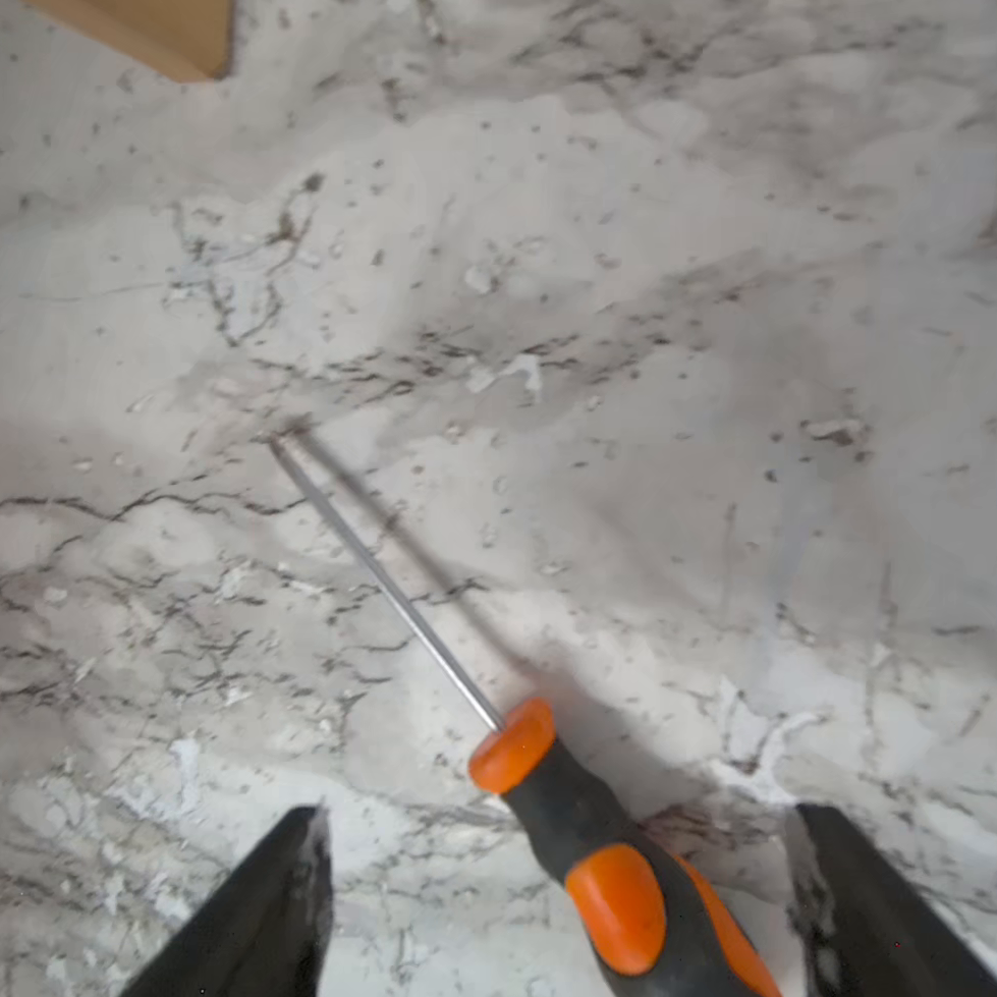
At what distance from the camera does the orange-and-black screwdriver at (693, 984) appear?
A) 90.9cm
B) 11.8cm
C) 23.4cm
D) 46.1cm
B
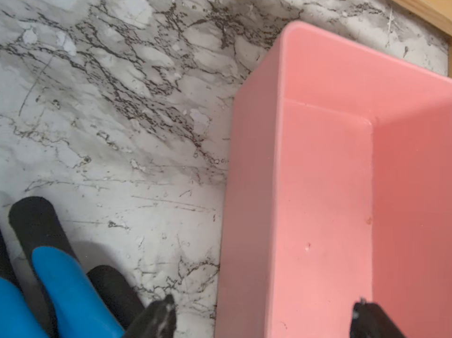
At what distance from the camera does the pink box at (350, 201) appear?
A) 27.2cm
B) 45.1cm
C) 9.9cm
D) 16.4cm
A
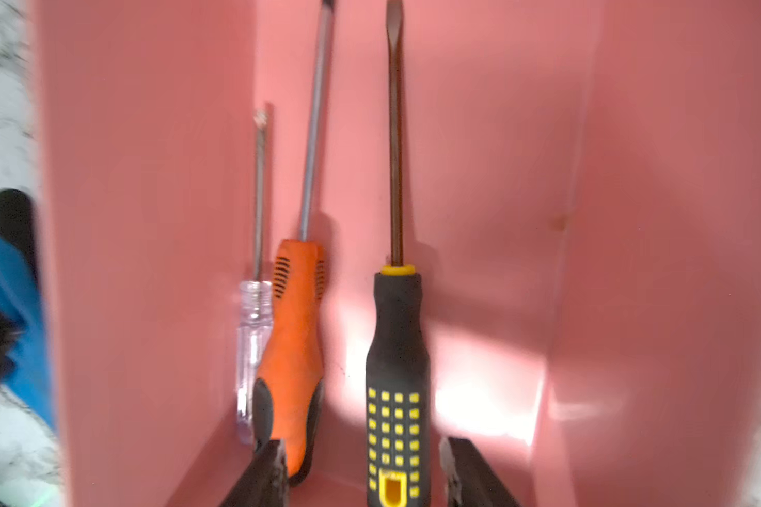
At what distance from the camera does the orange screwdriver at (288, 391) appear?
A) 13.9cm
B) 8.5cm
A
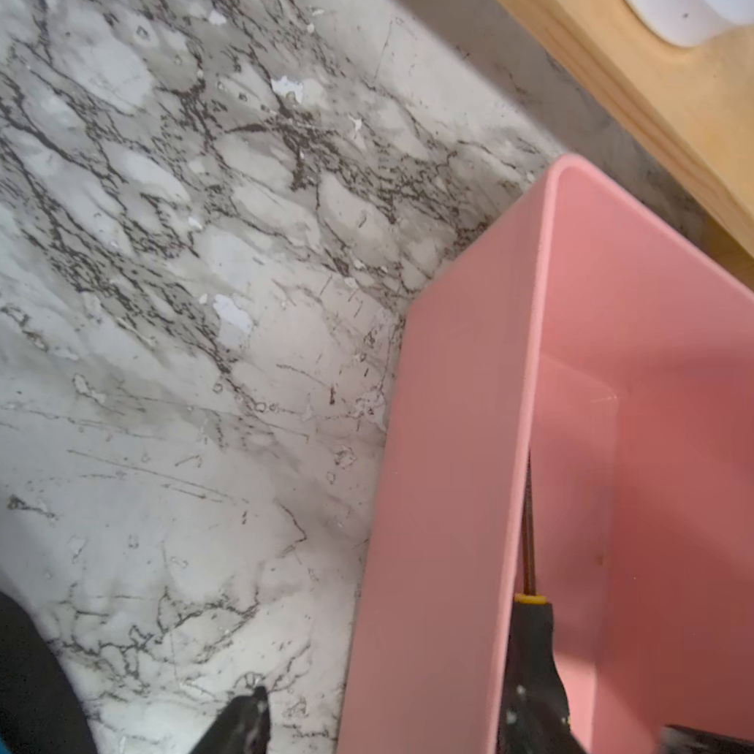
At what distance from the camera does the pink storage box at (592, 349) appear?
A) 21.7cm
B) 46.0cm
A
